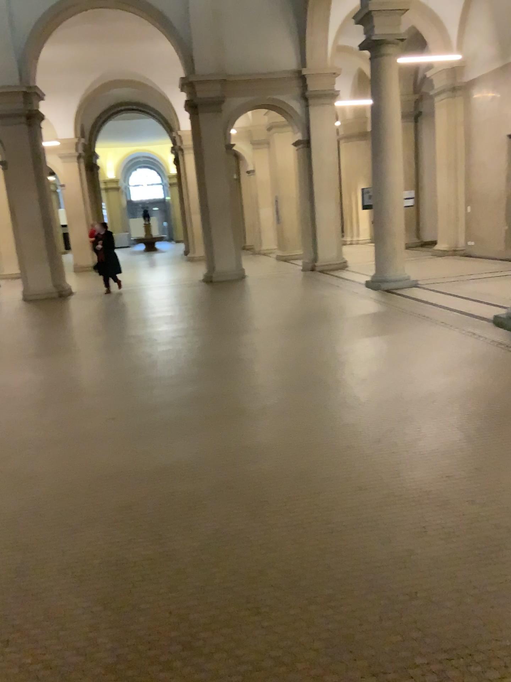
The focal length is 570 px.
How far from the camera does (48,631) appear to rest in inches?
88.3

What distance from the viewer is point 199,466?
362 cm

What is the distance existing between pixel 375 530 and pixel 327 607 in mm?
597

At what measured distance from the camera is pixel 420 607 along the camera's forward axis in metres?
2.19

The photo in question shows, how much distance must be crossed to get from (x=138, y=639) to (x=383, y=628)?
921 millimetres

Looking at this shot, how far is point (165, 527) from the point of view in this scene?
9.59 ft

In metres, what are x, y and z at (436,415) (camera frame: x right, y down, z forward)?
(1.33, 0.60, 4.13)

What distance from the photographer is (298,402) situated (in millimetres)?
4637

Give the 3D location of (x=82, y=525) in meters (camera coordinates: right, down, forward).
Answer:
(-0.92, 1.02, 3.03)

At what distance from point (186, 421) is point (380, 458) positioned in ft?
5.20

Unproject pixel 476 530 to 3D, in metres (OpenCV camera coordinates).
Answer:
(1.05, 0.93, 2.68)

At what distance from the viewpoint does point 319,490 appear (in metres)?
3.19

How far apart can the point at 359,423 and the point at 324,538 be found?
1504 mm

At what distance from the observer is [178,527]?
2.91 metres

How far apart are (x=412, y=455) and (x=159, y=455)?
65.0 inches

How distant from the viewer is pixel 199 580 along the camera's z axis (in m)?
2.47

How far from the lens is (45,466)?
150 inches
